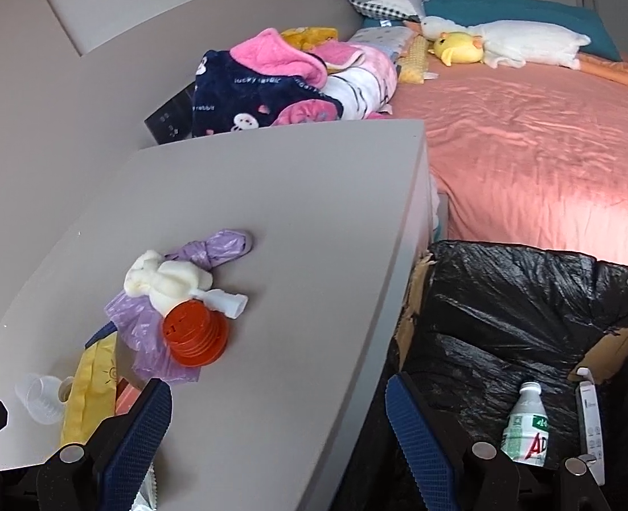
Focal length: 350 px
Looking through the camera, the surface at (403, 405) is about 98 millimeters away.
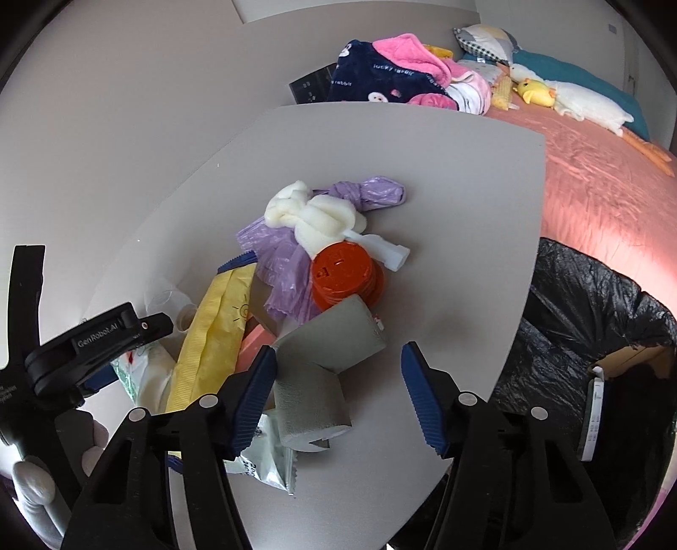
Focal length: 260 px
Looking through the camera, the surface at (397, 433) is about 120 millimeters away.
